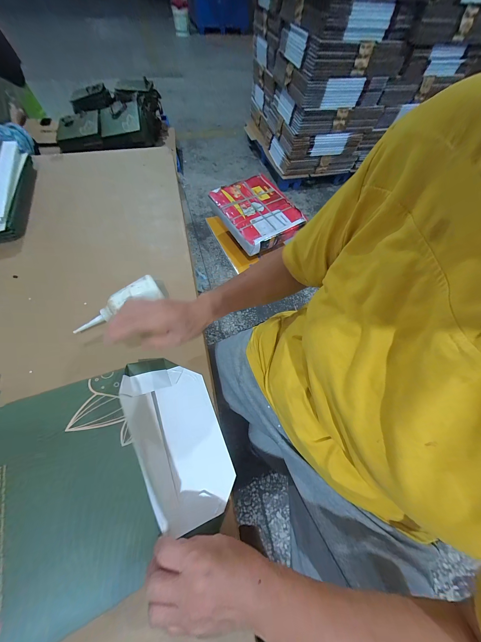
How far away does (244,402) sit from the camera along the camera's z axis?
1.521 ft

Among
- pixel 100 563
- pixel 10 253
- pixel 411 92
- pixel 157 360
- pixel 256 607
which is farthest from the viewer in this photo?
pixel 411 92

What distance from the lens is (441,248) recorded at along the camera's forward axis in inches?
6.13

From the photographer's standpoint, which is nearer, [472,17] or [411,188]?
[411,188]

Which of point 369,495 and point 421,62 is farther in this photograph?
point 421,62

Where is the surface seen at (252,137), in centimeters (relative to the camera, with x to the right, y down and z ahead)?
(10.4, -162.7, 199.3)

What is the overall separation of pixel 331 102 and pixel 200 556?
1.936 meters

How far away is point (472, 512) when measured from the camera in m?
0.149

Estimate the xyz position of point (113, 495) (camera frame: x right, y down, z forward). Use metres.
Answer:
(-0.168, 0.231, 0.299)

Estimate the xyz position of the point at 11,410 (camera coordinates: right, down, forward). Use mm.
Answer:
(-319, 125, 314)

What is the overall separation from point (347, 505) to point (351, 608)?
0.361 feet

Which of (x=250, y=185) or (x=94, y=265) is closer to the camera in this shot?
(x=94, y=265)

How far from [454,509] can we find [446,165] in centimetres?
23.6

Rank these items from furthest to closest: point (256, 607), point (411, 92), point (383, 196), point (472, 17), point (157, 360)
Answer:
point (411, 92) > point (472, 17) > point (157, 360) > point (256, 607) > point (383, 196)

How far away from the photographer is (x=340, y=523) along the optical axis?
0.318 metres

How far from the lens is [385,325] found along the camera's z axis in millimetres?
184

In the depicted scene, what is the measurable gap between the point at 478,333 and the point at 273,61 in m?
2.325

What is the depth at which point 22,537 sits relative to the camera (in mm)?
259

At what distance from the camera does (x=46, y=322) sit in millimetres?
490

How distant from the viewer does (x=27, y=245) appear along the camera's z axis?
1.629ft

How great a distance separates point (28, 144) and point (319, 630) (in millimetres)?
1851

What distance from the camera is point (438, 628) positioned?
0.198 metres

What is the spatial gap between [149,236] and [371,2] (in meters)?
1.535
